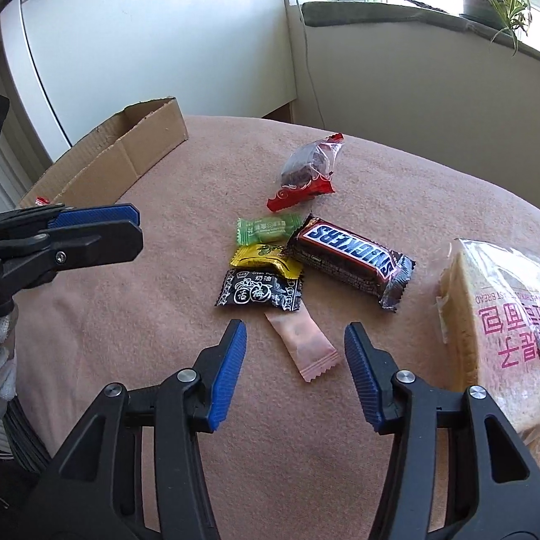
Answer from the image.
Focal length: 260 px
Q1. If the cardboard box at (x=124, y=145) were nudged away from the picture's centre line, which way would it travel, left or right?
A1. left

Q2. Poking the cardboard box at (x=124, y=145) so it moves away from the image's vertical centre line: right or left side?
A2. right

